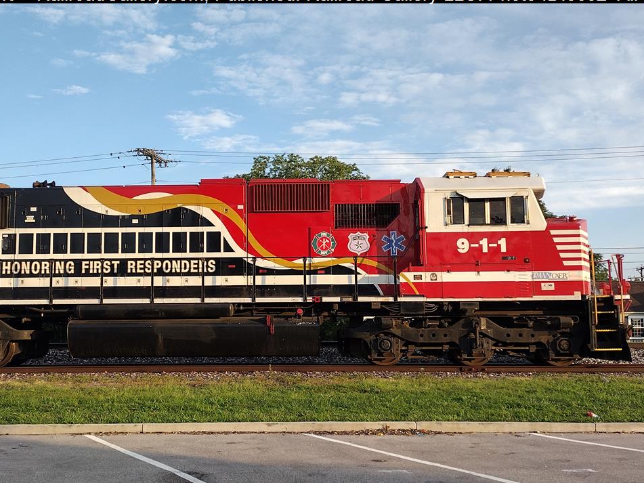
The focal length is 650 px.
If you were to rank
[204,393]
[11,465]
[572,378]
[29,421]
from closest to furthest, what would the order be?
1. [11,465]
2. [29,421]
3. [204,393]
4. [572,378]

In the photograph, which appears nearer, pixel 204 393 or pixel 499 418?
pixel 499 418

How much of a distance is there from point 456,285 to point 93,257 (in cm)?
776

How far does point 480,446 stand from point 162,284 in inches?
319

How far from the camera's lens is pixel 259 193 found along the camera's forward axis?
561 inches

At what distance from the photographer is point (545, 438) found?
8.26 meters

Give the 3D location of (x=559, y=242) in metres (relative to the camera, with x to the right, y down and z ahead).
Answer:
(4.90, 0.03, 13.96)

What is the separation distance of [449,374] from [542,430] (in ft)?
15.5

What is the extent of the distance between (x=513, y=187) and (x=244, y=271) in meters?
5.88

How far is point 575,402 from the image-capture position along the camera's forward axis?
10.1 meters

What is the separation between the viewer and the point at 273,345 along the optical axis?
13.5 metres

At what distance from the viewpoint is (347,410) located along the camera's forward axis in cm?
931

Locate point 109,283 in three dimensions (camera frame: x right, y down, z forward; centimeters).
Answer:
(-460, 91, 1372)

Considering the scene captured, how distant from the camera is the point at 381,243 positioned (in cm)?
1418

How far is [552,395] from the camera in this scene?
1068 centimetres

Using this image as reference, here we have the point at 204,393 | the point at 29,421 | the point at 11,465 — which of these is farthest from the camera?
the point at 204,393

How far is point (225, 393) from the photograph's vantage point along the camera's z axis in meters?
10.6

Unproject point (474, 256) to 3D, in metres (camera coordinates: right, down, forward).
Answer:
(3.16, 0.31, 13.92)

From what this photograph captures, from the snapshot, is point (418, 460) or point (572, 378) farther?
point (572, 378)

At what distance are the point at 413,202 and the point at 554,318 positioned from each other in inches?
150

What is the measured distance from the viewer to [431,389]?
1102 centimetres

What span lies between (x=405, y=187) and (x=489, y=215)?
185 cm
